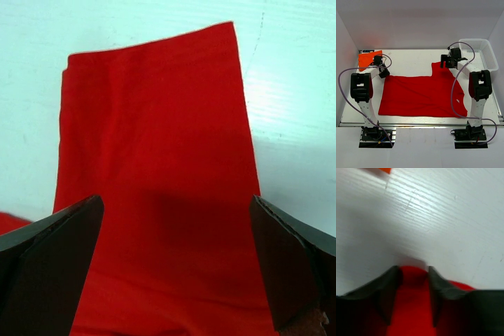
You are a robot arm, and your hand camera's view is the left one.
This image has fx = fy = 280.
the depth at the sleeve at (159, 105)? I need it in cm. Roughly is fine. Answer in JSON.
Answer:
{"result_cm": 20}
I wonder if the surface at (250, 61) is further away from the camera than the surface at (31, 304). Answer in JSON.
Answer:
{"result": true}
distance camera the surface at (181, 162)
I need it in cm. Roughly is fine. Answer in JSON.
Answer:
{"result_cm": 20}
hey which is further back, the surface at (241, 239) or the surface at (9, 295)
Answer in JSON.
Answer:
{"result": "surface at (241, 239)"}
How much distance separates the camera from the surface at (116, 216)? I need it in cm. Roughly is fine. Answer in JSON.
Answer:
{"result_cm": 21}
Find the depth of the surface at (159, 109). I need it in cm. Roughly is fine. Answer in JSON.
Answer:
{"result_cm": 20}
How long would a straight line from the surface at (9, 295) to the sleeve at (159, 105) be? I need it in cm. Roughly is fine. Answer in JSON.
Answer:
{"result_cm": 15}
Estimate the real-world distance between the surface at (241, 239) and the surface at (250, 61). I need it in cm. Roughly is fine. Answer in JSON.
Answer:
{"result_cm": 12}
